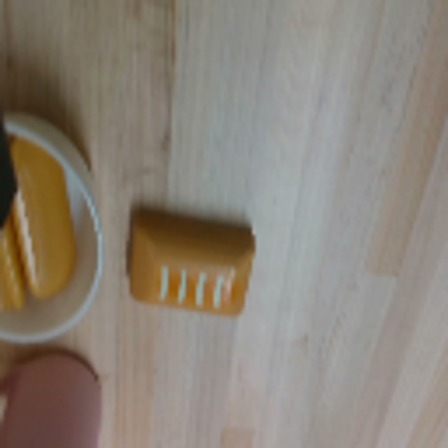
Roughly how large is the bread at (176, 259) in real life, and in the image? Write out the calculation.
Physical size ≈ 8.9 cm
Edges: (132, 252), (249, 271)
Apparent size = √((249 - 132)² + (271 - 252)²) = 119 px
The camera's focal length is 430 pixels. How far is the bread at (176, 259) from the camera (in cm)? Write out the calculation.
Depth = focal length × physical size / apparent size = 430 × 8.9 / 119 = 32.2 cm
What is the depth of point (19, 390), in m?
0.33
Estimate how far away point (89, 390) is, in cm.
36.3
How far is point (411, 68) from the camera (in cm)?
29.9
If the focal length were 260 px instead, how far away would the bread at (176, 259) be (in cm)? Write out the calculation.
Depth = focal length × physical size / apparent size = 260 × 8.9 / 119 = 19.4 cm
